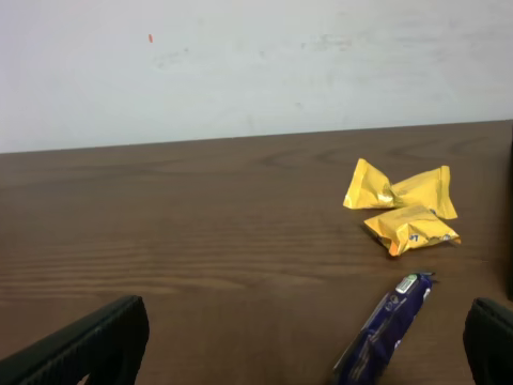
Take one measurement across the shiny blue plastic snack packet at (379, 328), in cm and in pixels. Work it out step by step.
Real size ≈ 2.7 cm
Edges: (367, 320), (399, 342)
Size in the image = √((399 - 367)² + (342 - 320)²) = 39 px
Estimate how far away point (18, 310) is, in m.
0.304
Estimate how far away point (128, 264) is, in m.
0.347
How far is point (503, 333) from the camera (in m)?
0.076
